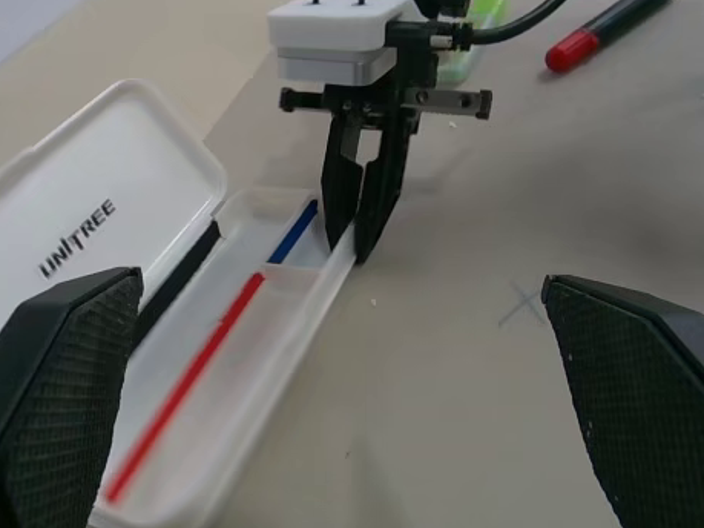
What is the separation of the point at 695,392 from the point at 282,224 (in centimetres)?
25.9

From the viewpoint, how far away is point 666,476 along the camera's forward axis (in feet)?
0.244

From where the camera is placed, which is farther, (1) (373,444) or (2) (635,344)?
(1) (373,444)

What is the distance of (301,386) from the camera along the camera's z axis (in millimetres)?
238

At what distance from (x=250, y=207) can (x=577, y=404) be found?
24.8cm

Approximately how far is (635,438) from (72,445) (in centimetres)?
7.0

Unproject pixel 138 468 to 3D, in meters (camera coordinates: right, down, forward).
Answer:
(-0.081, 0.077, 0.222)

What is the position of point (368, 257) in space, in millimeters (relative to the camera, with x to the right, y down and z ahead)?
(7, -3, 286)

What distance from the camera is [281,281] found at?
0.284m

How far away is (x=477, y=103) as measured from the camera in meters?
0.267

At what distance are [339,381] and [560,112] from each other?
0.659ft

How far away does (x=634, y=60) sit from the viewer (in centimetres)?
35.9

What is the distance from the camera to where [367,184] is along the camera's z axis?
0.282m

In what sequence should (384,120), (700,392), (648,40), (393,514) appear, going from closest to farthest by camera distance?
(700,392), (393,514), (384,120), (648,40)

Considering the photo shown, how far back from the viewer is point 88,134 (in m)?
0.240

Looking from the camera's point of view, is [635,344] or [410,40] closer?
[635,344]

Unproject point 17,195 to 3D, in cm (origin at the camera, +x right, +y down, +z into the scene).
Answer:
(-12.6, -2.6, 21.7)

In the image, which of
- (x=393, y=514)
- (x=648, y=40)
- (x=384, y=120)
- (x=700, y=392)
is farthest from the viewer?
(x=648, y=40)

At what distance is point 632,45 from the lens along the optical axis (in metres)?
0.370

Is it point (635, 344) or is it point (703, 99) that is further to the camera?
point (703, 99)

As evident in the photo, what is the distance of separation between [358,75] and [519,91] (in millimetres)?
151

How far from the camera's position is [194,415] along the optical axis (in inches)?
9.32
